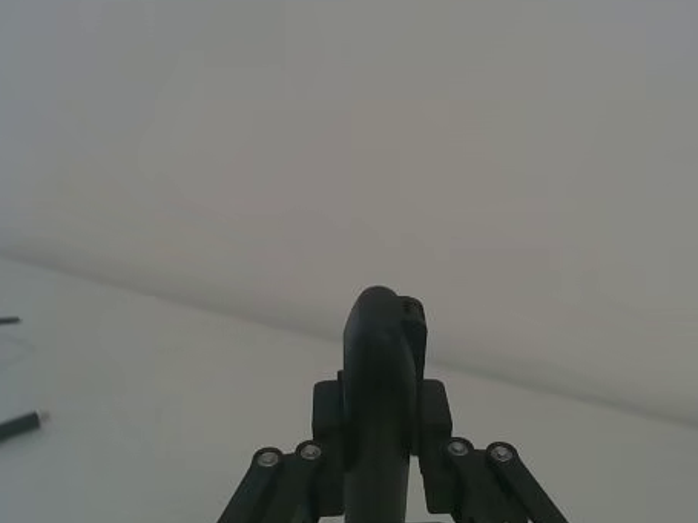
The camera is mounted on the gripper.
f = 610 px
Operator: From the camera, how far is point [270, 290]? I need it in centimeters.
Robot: 58.4 cm
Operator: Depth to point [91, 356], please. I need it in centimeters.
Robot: 49.4 cm
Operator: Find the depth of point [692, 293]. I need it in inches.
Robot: 15.9 in
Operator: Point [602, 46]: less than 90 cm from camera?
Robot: yes
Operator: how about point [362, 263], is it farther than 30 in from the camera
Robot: no
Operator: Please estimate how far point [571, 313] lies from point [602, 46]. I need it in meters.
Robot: 0.188 m
